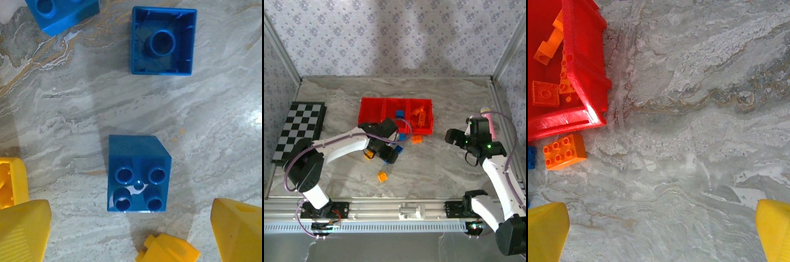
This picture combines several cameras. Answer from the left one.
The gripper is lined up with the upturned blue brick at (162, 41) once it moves 0.017 m to the right and 0.066 m up.
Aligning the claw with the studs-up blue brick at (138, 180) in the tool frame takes 0.004 m to the right and 0.004 m up.
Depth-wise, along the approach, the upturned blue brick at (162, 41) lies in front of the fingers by 0.053 m.
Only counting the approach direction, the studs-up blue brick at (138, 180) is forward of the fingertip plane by 0.017 m.
